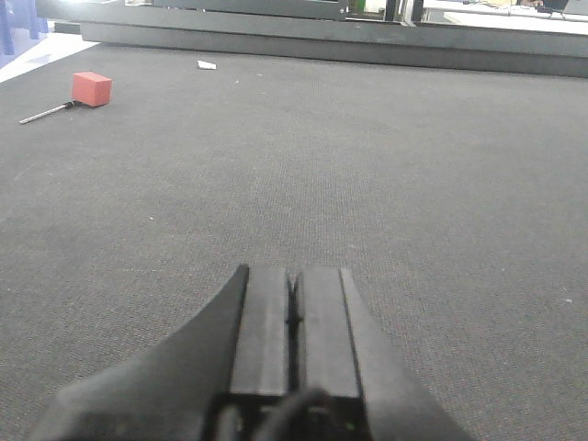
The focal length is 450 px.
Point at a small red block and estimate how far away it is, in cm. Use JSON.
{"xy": [92, 87], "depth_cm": 58.2}
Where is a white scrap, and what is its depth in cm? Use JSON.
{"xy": [206, 64], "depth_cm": 87.4}
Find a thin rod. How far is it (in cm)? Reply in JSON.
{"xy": [41, 115], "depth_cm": 55.3}
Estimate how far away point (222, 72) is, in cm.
86.2
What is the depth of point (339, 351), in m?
0.08
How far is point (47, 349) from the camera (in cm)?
24.8
